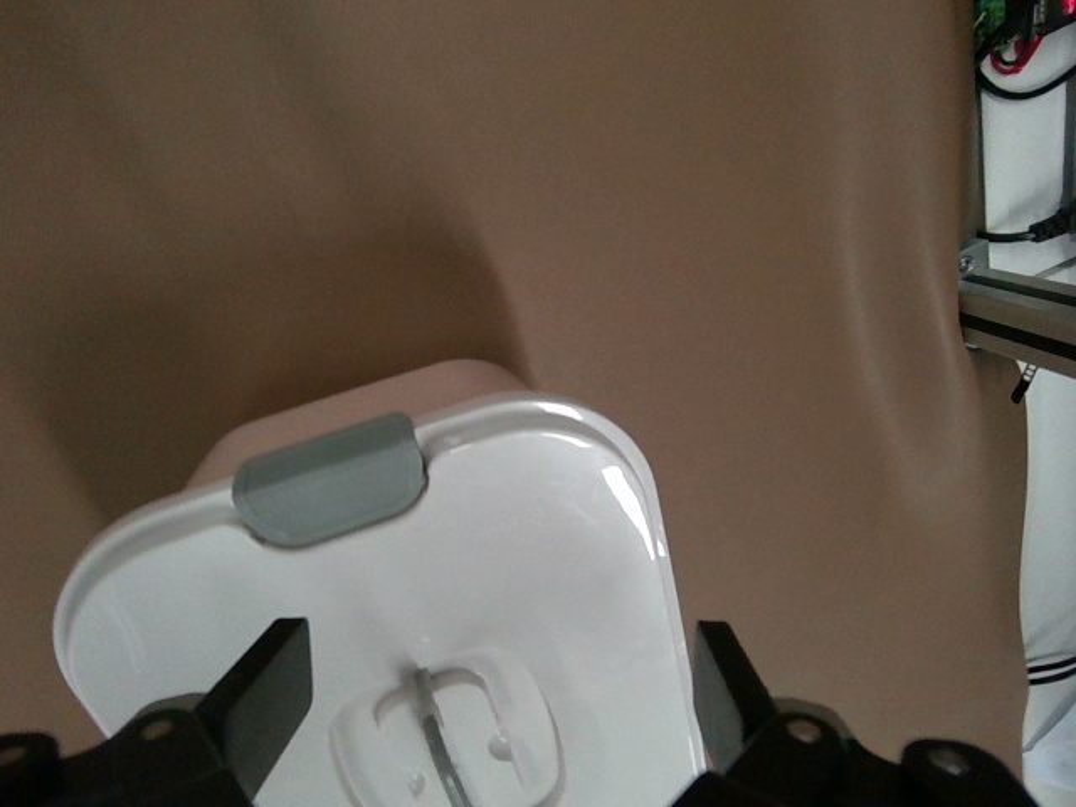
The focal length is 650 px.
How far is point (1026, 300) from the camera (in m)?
0.404
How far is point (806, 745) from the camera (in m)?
0.101
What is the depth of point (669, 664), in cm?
30.7
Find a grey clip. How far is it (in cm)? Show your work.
Pixel: (311, 491)
Edge pixels: (241, 515), (420, 455)
Size in pixels = sqrt((420 - 241)**2 + (515 - 455)**2) = 189 px
True size ~ 6.3 cm
Depth = focal length * true size / size in pixels = 650 * 6.3 / 189 = 21.7 cm
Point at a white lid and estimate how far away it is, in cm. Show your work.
Pixel: (522, 584)
Edge pixels: (59, 601), (676, 601)
Size in pixels = 676 - 59 = 617 px
True size ~ 24.1 cm
Depth = focal length * true size / size in pixels = 650 * 24.1 / 617 = 25.4 cm
